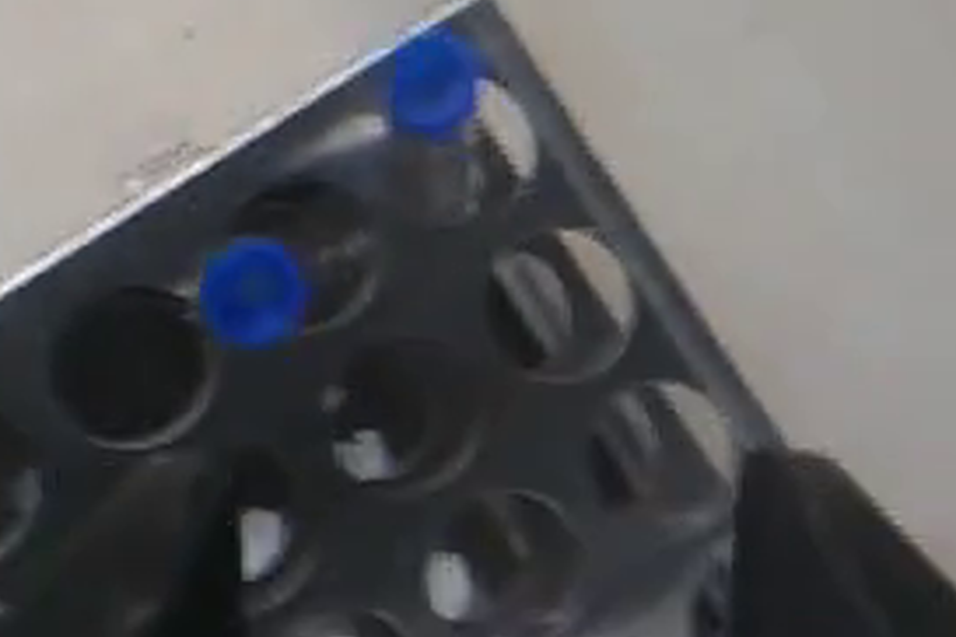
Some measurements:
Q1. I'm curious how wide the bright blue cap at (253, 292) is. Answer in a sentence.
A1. The true width of the bright blue cap at (253, 292) is 0.5in.

